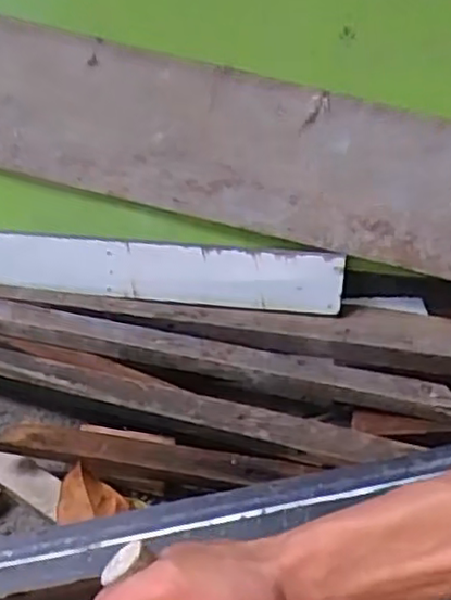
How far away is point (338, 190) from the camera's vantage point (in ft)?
2.818

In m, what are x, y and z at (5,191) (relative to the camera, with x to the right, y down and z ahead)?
(-0.257, -0.126, 0.893)

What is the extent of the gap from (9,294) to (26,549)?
13.75 inches

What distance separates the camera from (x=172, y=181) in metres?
0.851

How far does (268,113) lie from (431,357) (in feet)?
1.023

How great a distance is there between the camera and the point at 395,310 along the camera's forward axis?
2.848 ft

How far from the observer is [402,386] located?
2.452 feet

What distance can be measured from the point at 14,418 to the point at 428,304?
49.4cm

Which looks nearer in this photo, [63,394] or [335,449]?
[335,449]

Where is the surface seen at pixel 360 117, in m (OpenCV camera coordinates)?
(0.144, -0.193, 0.838)

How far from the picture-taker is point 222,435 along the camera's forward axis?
0.682 m

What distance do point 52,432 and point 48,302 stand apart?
202mm

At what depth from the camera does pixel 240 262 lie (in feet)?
2.758

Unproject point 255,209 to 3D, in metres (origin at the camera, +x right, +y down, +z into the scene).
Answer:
(0.033, -0.096, 0.832)

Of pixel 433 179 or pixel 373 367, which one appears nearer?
pixel 373 367

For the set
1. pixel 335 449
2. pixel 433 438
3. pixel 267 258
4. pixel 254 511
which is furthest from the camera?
pixel 267 258

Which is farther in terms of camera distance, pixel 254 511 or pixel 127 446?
pixel 127 446

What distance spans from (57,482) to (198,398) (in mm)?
153

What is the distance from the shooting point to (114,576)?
343mm

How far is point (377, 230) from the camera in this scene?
0.850m

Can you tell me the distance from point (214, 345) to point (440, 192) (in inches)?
12.17

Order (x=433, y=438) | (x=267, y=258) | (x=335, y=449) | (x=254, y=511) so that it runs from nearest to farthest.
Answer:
1. (x=254, y=511)
2. (x=335, y=449)
3. (x=433, y=438)
4. (x=267, y=258)

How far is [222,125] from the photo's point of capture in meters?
0.828
